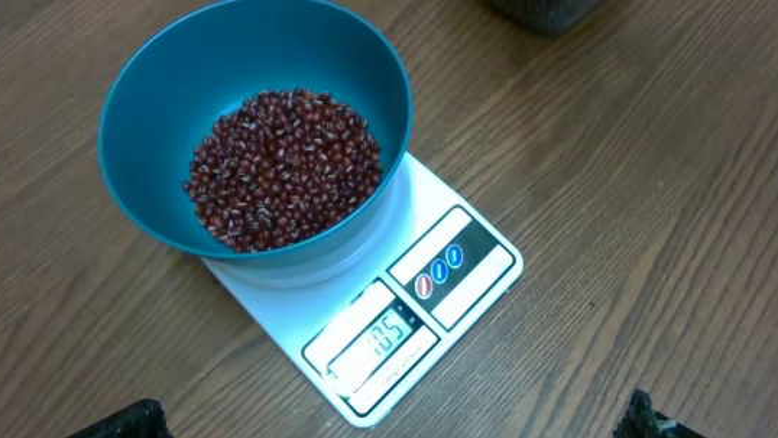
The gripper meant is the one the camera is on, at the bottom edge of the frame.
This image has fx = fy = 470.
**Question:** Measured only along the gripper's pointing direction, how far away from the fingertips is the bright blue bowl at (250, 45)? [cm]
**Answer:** about 25.6 centimeters

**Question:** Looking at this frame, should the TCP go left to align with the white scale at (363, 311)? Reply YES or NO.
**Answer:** YES

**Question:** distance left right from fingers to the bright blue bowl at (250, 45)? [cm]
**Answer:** 9.5 centimeters to the left

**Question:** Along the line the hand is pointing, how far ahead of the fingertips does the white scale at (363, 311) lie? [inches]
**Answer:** about 7.0 inches

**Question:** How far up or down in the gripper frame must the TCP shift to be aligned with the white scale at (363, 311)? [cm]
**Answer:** 8.4 centimeters down

